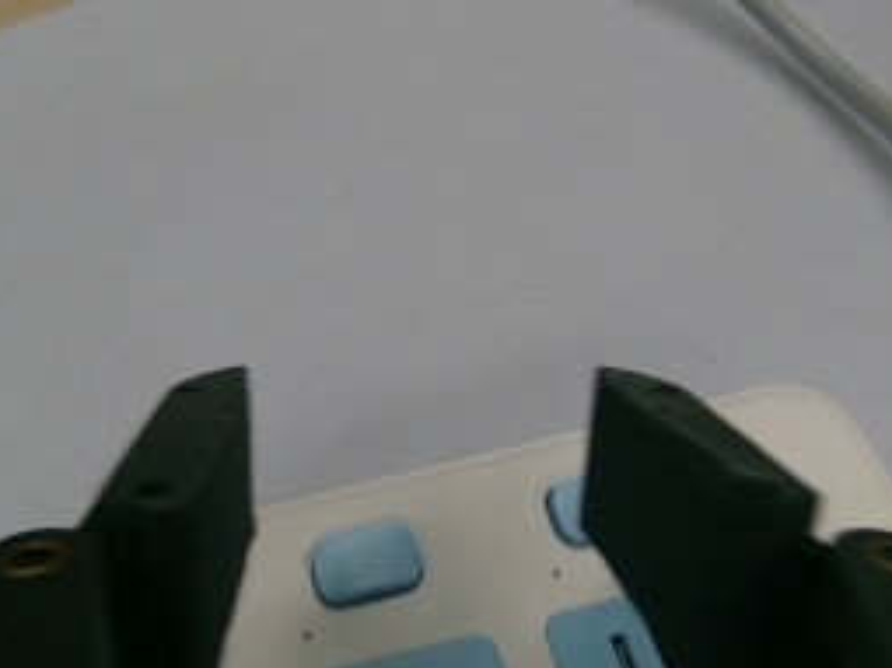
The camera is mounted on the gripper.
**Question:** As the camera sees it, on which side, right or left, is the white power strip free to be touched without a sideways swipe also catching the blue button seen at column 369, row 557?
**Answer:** Right

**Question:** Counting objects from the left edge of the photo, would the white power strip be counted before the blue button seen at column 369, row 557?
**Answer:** No

